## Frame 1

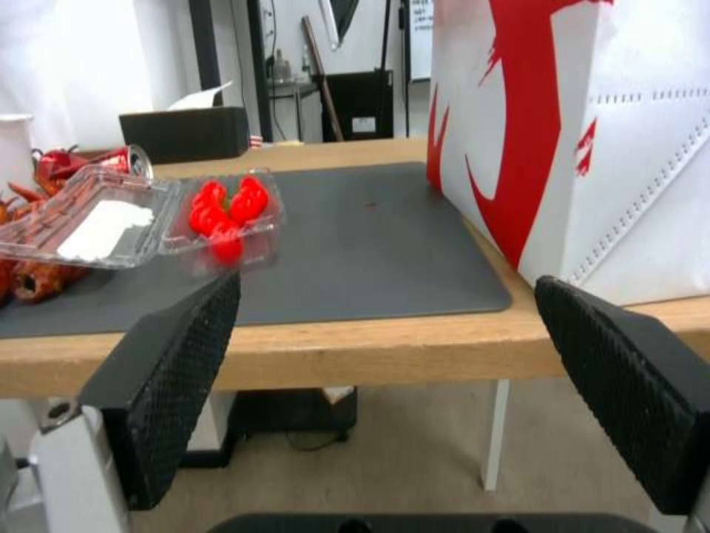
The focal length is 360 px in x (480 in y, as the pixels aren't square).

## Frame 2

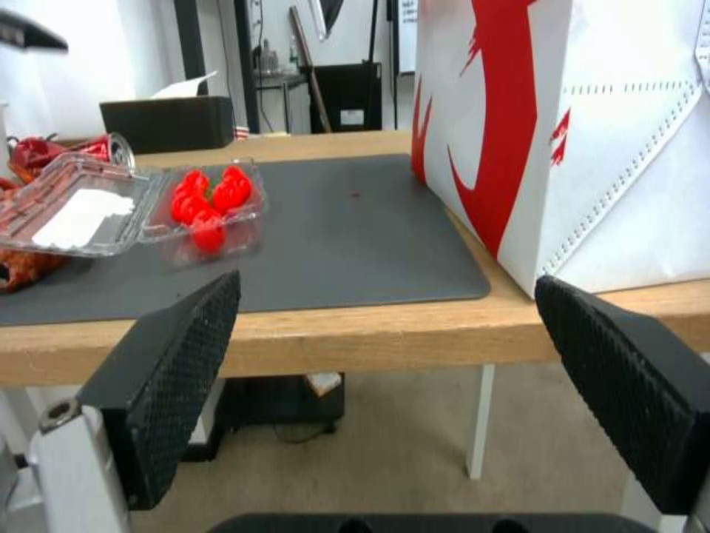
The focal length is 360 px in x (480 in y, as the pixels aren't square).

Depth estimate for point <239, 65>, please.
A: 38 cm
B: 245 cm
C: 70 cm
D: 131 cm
D
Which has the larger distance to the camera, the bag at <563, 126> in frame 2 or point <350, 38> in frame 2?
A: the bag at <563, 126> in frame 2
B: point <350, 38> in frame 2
B
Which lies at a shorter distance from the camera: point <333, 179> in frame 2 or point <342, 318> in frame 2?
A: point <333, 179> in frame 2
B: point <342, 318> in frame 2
B
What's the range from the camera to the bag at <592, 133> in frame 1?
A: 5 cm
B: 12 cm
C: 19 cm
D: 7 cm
C
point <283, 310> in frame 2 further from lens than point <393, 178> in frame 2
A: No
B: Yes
A
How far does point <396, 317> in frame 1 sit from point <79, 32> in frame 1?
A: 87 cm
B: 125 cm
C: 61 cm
A
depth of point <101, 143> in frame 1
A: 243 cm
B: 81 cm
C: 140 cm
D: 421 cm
B
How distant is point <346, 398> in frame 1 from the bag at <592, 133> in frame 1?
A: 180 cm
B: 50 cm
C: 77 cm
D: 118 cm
D
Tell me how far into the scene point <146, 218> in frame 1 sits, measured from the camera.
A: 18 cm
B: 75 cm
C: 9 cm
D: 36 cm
D
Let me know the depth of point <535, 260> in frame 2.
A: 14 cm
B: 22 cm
B
